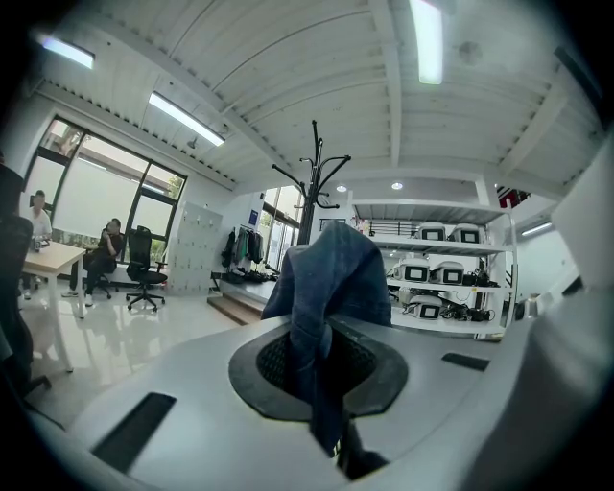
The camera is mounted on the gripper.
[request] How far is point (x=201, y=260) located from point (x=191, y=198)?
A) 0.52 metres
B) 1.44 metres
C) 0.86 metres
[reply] B) 1.44 metres
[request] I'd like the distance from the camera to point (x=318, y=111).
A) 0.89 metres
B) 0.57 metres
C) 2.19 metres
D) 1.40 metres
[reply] D) 1.40 metres
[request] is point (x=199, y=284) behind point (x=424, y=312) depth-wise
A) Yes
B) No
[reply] A) Yes
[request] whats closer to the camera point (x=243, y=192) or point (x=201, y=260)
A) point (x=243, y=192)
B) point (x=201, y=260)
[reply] B) point (x=201, y=260)
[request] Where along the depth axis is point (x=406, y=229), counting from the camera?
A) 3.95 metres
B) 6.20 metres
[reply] B) 6.20 metres
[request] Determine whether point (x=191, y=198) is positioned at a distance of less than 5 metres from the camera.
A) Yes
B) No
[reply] A) Yes
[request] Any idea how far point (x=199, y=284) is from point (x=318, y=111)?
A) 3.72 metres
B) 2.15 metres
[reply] A) 3.72 metres
